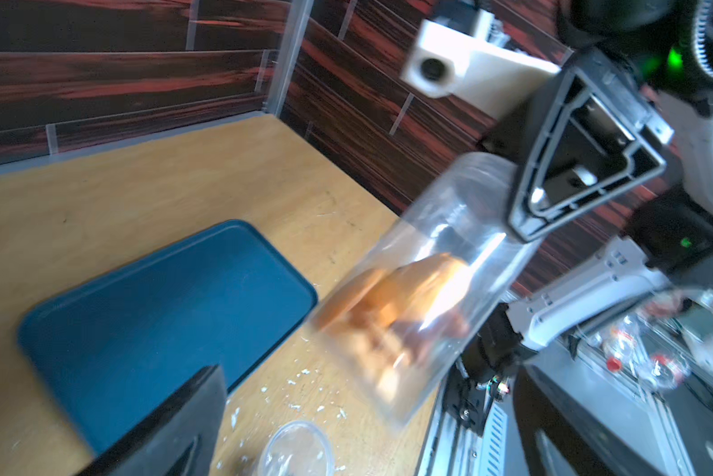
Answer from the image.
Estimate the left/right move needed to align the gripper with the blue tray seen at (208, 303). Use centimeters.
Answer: Should be 22.5cm to the left.
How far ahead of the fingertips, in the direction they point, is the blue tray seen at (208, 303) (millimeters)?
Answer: It's 269mm.
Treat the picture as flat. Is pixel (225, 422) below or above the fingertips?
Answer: In the picture, pixel (225, 422) is below the fingertips.
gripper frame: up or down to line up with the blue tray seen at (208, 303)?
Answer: Go down.
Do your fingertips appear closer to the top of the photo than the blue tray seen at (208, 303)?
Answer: No.
